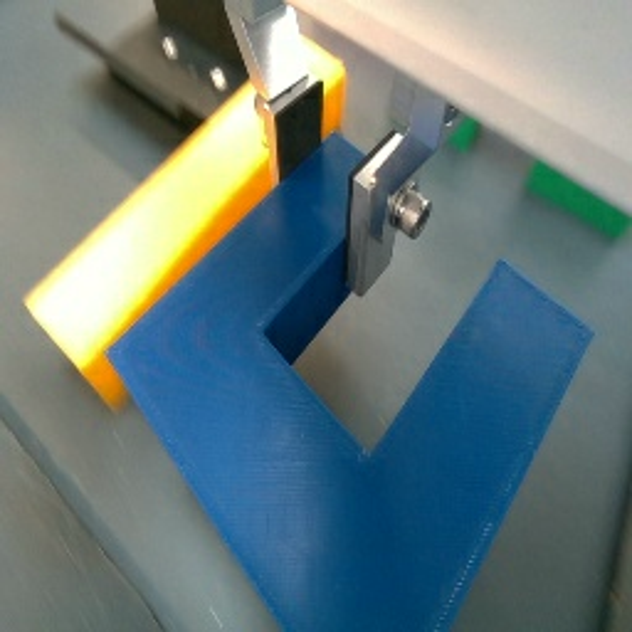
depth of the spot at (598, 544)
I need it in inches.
6.5 inches
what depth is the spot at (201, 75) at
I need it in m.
0.286 meters
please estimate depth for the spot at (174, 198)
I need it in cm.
19.4 centimeters
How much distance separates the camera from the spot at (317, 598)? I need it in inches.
3.6 inches
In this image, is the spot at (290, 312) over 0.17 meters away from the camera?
No
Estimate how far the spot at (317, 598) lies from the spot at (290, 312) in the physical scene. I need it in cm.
6.6 centimeters
